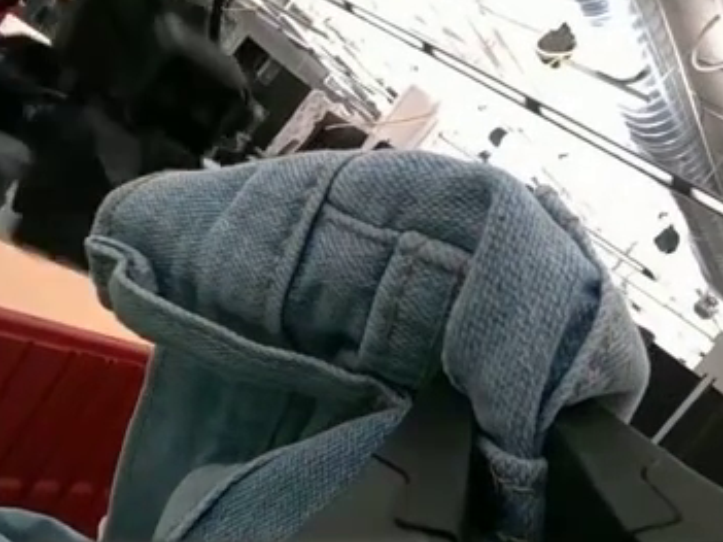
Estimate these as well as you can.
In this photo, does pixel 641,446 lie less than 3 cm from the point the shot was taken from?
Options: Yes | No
No
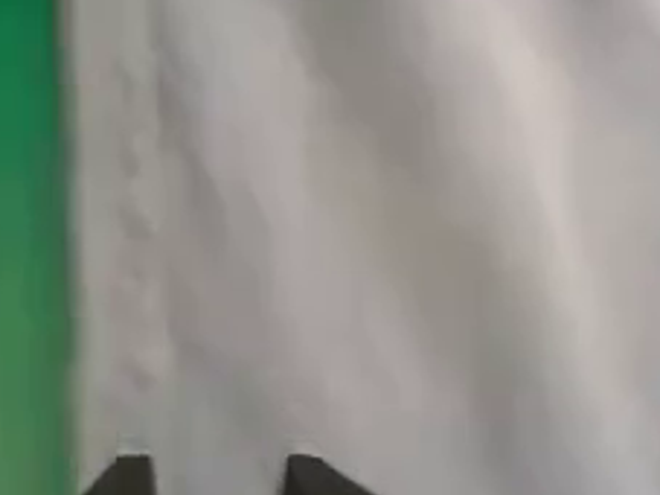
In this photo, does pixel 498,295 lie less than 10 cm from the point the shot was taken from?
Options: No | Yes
No
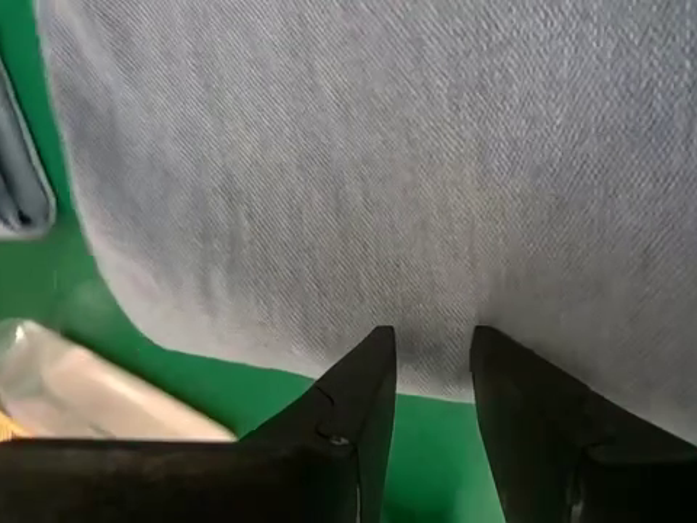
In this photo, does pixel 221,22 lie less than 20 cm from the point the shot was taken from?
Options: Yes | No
Yes
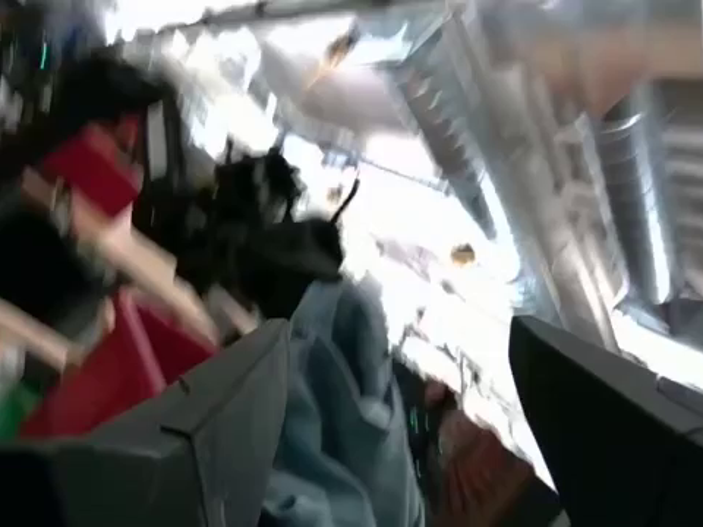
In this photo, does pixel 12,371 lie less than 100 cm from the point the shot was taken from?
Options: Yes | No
Yes
